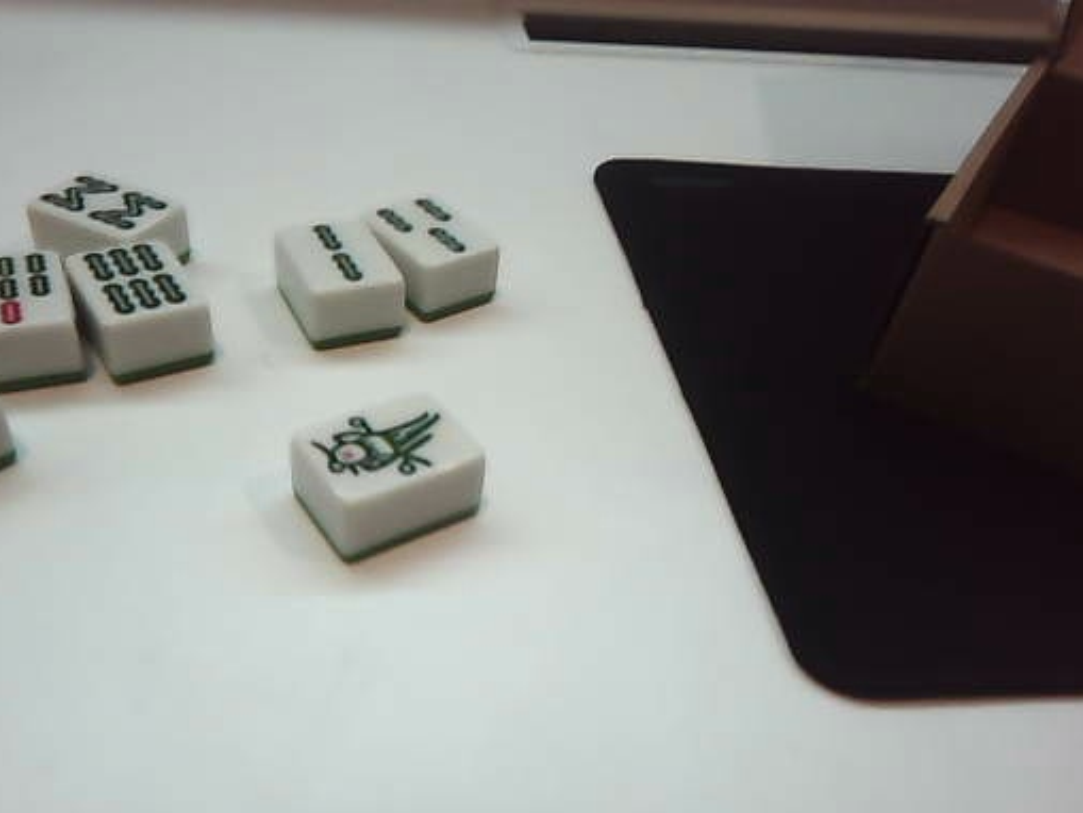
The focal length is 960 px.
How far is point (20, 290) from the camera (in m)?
0.289
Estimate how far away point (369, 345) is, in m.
0.322
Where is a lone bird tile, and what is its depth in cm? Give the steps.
Location: (388, 475)
Edge pixels: (302, 507), (472, 440)
Apparent size = √((472 − 302)² + (507 − 440)²) = 183 px
True size ≈ 4.8 cm
Distance from the camera = focal length × true size / apparent size = 960 × 4.8 / 183 = 25.2 cm
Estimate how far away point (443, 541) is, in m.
0.259
